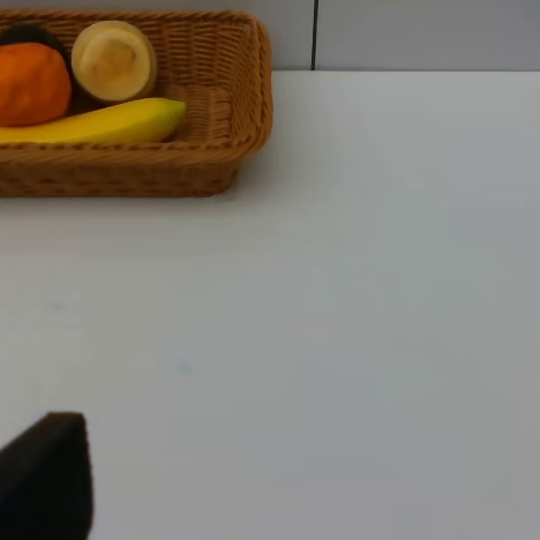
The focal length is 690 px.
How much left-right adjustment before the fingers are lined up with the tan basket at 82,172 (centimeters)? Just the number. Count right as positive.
-16.2
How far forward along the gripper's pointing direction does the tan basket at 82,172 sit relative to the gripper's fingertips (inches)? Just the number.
15.7
